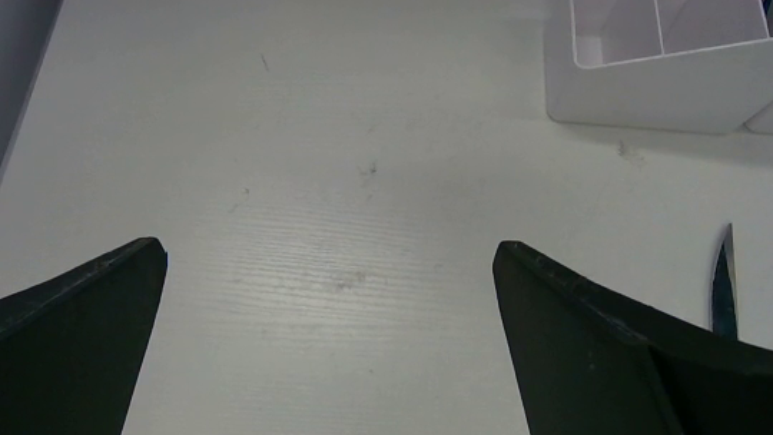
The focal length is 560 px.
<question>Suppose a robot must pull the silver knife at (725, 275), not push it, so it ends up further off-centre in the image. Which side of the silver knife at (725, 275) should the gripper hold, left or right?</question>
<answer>Right.</answer>
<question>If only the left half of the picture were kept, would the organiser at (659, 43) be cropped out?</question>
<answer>Yes.</answer>
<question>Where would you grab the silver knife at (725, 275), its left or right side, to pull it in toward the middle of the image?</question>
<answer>Left.</answer>
